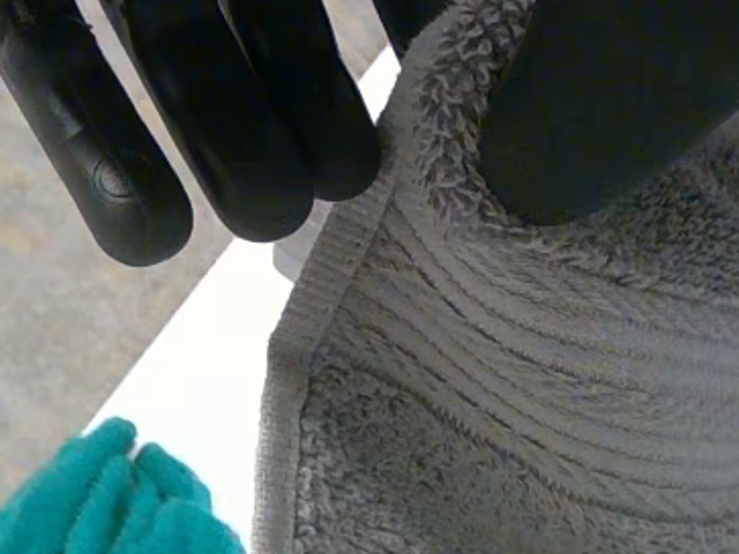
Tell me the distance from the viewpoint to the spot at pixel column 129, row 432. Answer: Approximately 44.4 cm.
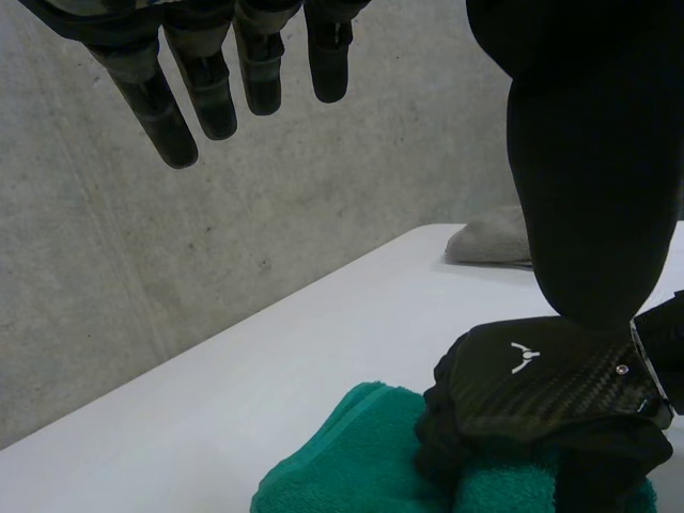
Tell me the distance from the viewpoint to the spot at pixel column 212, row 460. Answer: Approximately 39.2 cm.
